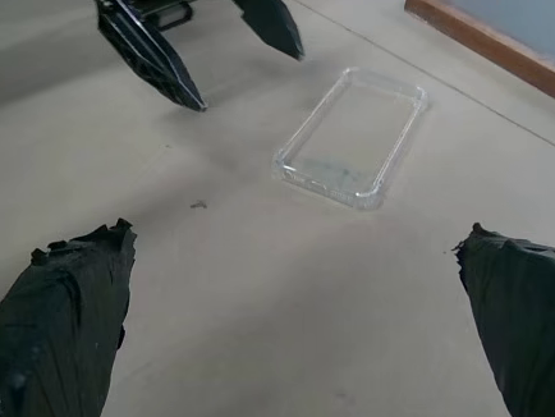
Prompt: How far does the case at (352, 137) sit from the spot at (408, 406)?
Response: 15.8 cm.

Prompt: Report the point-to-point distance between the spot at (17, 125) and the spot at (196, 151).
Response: 11.1 cm.

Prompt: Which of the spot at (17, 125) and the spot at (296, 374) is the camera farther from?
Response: The spot at (17, 125).

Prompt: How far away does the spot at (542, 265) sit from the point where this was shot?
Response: 7.8 cm.

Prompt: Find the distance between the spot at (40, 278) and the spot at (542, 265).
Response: 7.4 cm.

